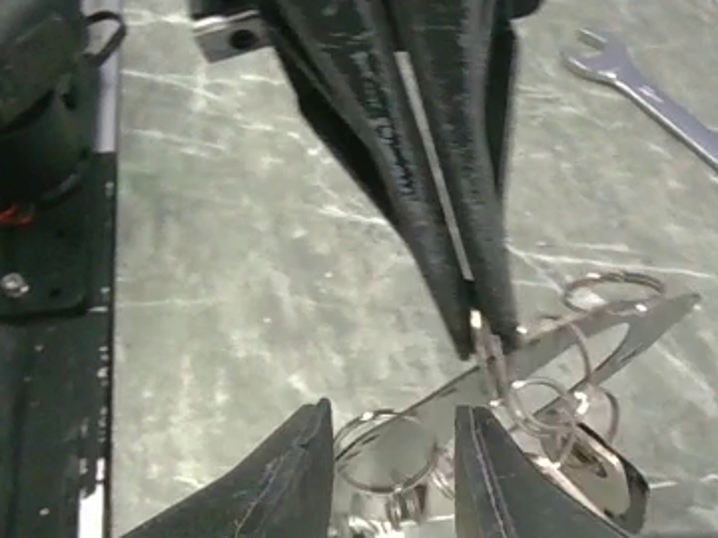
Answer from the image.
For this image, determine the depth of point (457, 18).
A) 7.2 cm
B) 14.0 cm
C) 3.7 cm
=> B
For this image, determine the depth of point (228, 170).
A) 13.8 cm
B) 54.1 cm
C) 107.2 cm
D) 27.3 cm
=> B
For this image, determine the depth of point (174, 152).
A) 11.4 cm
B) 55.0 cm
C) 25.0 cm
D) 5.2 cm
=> B
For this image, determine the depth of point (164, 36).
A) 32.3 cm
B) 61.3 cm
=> B
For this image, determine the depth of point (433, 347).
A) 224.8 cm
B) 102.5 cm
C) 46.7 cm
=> C
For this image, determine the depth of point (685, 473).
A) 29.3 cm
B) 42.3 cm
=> B
